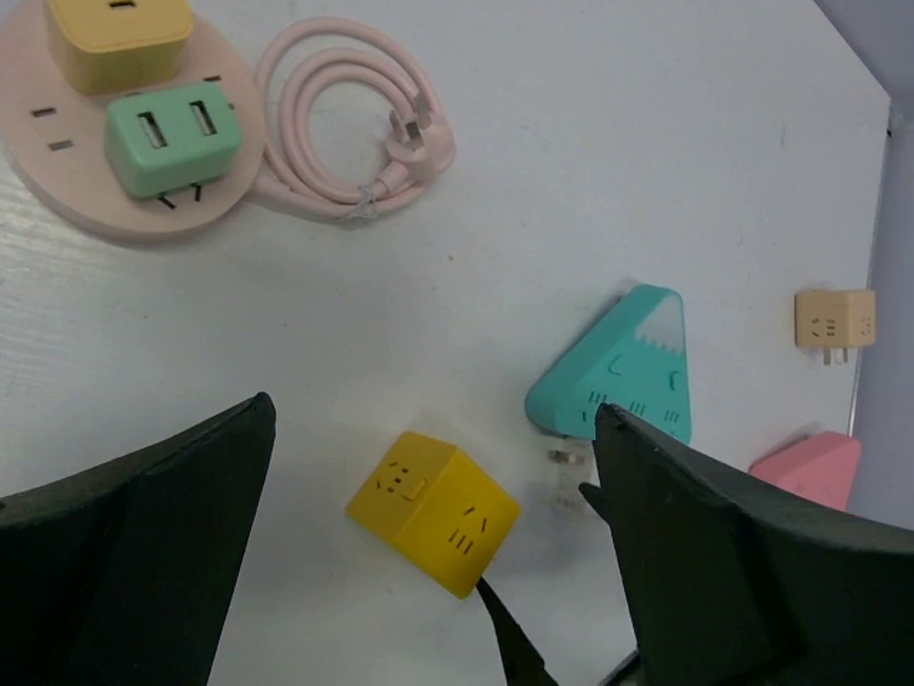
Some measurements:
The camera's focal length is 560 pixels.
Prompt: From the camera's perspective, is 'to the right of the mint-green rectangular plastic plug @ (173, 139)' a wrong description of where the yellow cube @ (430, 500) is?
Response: no

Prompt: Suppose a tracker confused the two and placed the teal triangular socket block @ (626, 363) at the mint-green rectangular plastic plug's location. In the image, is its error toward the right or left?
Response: left

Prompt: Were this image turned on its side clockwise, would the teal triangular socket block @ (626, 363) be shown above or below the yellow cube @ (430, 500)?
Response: below

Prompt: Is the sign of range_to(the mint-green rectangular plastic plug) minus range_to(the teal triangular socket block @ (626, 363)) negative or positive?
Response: negative

